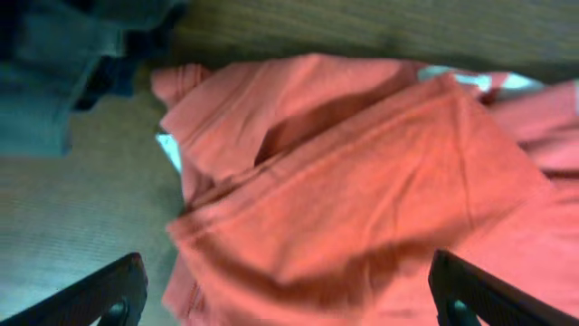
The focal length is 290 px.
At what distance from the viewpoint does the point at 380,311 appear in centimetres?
19.4

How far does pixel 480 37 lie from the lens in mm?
188

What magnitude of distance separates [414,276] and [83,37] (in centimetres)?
21.2

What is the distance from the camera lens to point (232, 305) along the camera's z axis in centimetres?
17.5

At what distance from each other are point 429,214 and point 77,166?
216 millimetres

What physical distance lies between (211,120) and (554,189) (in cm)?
23.0

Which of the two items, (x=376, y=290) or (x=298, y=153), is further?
(x=376, y=290)

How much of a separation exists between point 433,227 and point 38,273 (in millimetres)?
247

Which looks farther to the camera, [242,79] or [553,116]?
[553,116]

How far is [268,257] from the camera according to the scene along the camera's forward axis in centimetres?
17.3

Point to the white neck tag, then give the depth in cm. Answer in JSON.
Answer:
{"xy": [168, 149], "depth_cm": 17.8}

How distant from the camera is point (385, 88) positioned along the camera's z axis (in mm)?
174

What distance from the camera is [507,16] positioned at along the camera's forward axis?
7.40 inches

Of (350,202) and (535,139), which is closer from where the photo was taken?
(350,202)

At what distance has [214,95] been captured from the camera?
151 mm

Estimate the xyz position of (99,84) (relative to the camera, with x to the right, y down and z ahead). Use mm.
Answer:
(-98, -41, 150)

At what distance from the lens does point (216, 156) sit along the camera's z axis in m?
0.157

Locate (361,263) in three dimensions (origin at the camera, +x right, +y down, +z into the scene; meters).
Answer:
(0.044, 0.062, 0.181)
